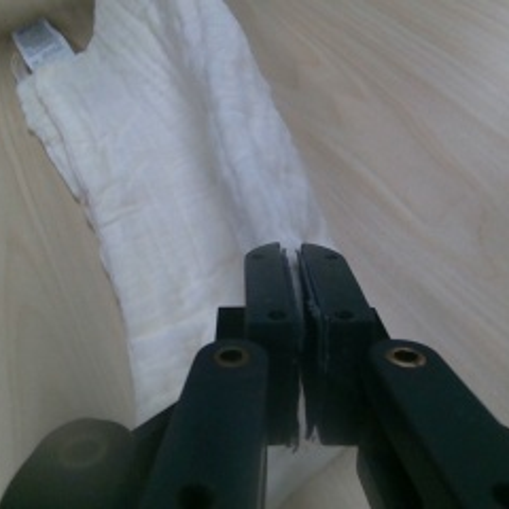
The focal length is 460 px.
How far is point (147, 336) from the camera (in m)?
0.17
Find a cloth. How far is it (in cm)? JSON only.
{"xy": [155, 121], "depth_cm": 23.8}
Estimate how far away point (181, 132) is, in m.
0.23
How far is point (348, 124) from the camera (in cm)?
22.7
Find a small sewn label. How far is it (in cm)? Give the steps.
Pixel: (43, 45)
Edge pixels: (21, 55), (59, 36)
Apparent size = sqrt((59 - 21)^2 + (55 - 36)^2) = 42 px
Actual size ≈ 2.7 cm
Distance from the camera = focal length * actual size / apparent size = 460 * 2.7 / 42 = 29.6 cm
